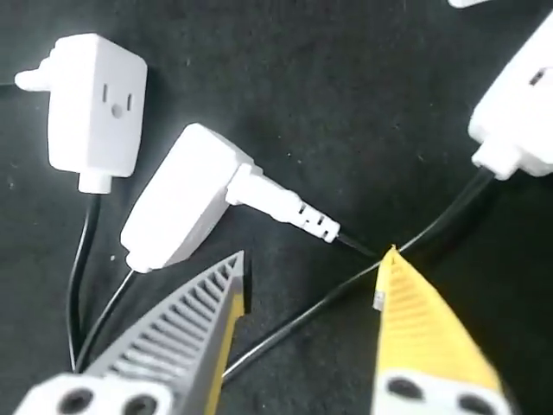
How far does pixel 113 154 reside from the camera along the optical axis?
0.15 metres

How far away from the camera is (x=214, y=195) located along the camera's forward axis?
0.13 metres

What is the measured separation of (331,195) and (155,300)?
0.264 feet

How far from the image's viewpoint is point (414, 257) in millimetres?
132

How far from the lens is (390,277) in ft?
0.37

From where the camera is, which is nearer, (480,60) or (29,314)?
(480,60)

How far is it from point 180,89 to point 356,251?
0.306 feet

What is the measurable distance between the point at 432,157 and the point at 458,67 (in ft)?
0.10

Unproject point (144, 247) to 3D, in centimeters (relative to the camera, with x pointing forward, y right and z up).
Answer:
(13.2, -4.1, -1.5)

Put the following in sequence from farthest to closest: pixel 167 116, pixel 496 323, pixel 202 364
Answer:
pixel 167 116, pixel 496 323, pixel 202 364

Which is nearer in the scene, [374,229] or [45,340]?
[374,229]

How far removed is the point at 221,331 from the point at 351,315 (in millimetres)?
56

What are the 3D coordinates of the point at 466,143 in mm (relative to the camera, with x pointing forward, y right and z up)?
(130, 65, 20)

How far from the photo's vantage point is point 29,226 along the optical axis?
176mm

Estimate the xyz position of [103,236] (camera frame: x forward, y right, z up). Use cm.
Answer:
(16.5, -6.8, -1.4)

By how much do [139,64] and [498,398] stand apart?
0.499ft

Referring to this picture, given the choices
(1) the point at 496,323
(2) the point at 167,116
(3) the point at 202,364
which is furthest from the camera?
(2) the point at 167,116

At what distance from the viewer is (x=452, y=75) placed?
0.433 feet

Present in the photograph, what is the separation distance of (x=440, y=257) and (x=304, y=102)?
7.1cm

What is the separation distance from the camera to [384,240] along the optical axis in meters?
0.14

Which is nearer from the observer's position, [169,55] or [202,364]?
[202,364]

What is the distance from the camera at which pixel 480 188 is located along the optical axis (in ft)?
0.41

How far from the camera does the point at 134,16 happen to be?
166mm
